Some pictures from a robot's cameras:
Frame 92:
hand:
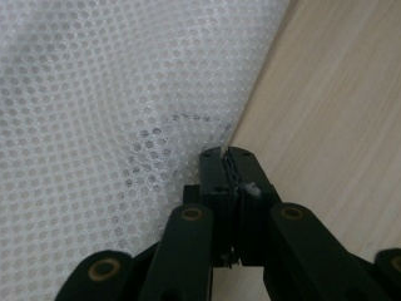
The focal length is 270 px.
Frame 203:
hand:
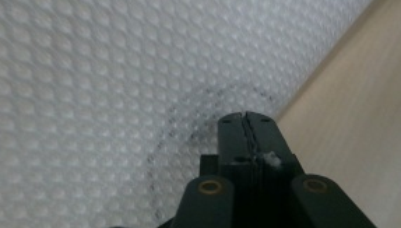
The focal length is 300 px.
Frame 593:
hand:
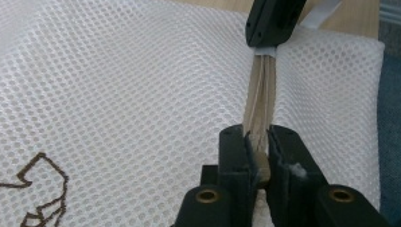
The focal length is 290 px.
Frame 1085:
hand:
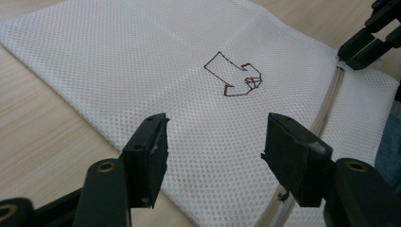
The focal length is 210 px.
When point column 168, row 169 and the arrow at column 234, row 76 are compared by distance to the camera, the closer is point column 168, row 169.
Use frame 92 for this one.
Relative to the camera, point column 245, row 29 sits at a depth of 12.5 centimeters.
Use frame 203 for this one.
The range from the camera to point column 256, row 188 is 7.6 centimeters.
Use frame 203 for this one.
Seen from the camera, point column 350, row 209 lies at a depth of 5.9 centimeters.
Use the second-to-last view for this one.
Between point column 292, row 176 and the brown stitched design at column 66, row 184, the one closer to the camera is point column 292, row 176.
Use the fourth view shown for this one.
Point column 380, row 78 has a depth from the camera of 26.1 centimeters.
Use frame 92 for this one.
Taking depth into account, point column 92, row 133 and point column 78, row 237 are 3.7 centimeters apart.
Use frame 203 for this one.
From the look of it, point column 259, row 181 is 7.6 centimeters from the camera.
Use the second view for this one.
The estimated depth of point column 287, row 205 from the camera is 7.4 centimeters.
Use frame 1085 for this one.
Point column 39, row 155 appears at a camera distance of 15.3 centimeters.
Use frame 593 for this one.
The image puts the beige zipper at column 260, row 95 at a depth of 16.3 centimeters.
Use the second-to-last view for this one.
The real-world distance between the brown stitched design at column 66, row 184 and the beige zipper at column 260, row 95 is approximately 10.9 centimeters.
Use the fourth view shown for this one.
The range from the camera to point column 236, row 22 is 29.8 centimeters.
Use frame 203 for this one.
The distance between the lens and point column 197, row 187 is 7.0 centimeters.
